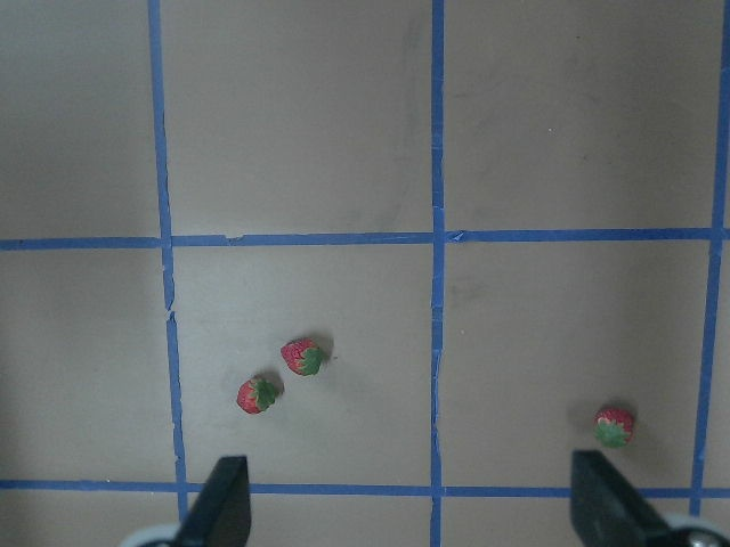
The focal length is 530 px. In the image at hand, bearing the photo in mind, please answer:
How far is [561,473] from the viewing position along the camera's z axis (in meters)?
0.49

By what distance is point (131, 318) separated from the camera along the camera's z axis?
48.9 cm

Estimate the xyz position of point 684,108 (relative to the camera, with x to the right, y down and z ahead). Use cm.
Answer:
(26.4, -13.8, 43.8)

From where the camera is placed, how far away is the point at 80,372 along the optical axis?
499 mm

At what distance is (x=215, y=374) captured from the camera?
1.618 ft

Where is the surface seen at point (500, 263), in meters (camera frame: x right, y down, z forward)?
(0.117, -0.010, 0.464)

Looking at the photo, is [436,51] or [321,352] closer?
[436,51]

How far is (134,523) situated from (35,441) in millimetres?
124

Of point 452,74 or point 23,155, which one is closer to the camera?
point 452,74

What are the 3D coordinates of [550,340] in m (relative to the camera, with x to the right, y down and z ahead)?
(0.163, 0.058, 0.471)

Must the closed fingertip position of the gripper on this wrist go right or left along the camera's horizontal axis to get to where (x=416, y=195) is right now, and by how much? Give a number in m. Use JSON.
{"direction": "right", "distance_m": 0.032}

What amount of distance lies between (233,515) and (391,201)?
0.36 meters

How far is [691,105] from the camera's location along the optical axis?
1.434 feet

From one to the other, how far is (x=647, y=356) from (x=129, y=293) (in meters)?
0.47

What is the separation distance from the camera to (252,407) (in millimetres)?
463

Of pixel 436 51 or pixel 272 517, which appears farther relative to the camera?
pixel 272 517

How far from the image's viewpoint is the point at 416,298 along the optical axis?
18.60 inches

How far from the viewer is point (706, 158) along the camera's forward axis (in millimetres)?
442

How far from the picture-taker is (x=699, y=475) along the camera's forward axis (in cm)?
48.1

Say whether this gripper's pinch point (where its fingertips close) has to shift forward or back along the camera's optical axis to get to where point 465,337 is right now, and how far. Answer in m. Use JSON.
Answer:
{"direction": "forward", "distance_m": 0.314}

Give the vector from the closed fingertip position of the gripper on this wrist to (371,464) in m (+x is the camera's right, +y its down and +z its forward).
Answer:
(-0.008, 0.120, 0.336)

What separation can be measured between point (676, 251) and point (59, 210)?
0.55 metres

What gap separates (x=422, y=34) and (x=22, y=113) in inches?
14.12

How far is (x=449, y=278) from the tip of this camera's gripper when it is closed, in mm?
319

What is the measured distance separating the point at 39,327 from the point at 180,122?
23.5 cm
